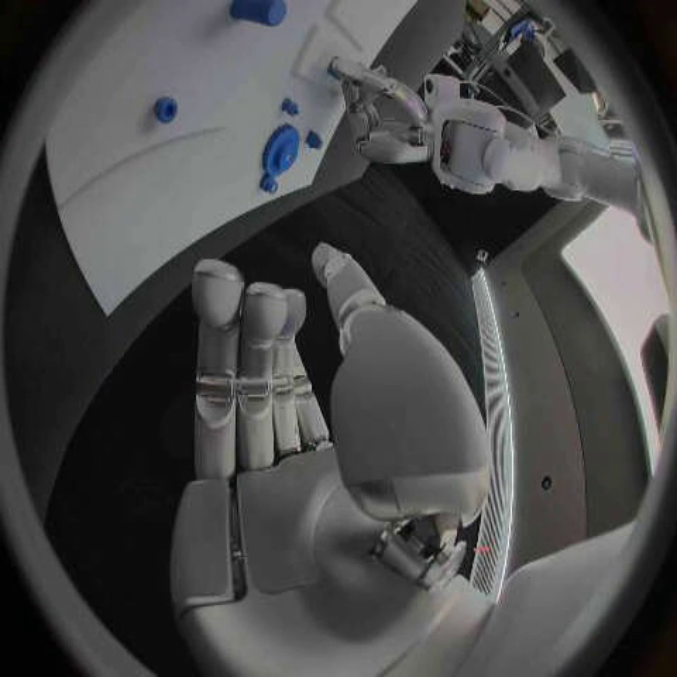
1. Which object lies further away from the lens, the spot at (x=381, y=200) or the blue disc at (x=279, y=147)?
The spot at (x=381, y=200)
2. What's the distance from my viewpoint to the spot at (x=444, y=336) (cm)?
123.7 centimeters
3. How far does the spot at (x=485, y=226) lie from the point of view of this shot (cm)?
194.8 centimeters
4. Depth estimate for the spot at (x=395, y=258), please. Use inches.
50.5 inches
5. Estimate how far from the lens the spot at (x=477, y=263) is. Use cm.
226.5 centimeters
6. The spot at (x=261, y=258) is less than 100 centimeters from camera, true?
Yes
